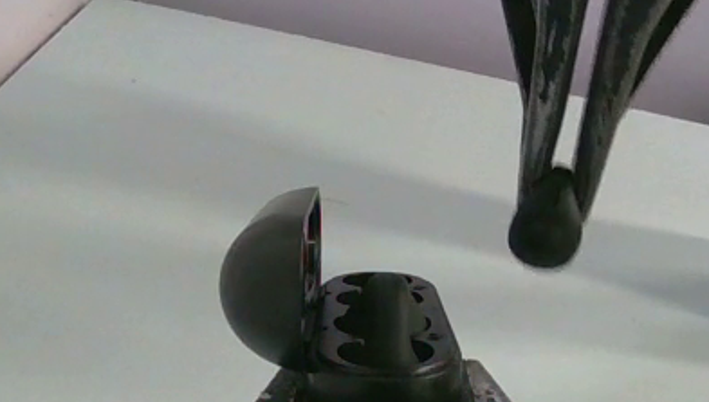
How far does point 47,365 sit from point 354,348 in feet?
1.374

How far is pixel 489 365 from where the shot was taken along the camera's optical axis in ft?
1.697

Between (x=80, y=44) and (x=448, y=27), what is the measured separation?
1.211 ft

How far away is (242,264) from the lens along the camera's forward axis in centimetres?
13.8

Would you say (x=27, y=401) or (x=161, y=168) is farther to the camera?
(x=161, y=168)

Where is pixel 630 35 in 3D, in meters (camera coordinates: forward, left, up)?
(0.160, -0.057, 0.034)

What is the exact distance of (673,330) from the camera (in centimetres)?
55.9

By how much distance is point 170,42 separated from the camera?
2.598ft

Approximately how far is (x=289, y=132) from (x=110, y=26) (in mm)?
241

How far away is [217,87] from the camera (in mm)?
741

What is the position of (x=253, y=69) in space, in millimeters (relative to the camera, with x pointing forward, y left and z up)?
(770, 95, 124)

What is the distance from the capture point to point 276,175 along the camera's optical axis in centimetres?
65.1

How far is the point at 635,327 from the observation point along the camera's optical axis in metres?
0.557

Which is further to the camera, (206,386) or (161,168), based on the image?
(161,168)

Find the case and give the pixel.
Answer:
(383, 334)

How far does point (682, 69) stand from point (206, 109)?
19.35 inches

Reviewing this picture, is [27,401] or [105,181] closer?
[27,401]

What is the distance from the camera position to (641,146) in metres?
0.740
